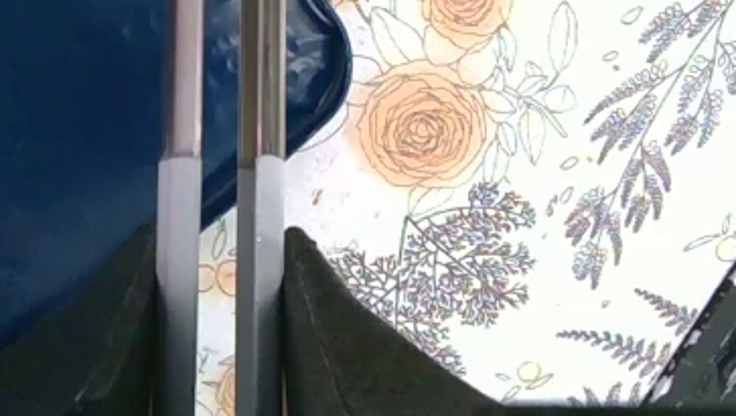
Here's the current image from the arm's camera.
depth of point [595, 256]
It's 0.291 m away.
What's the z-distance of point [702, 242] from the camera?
Estimated at 0.292 m.
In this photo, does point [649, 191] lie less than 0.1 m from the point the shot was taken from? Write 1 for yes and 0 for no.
0
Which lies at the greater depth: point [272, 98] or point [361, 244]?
That would be point [361, 244].
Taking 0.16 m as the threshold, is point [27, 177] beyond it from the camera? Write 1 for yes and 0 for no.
1
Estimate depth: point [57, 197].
Maybe 0.271 m.
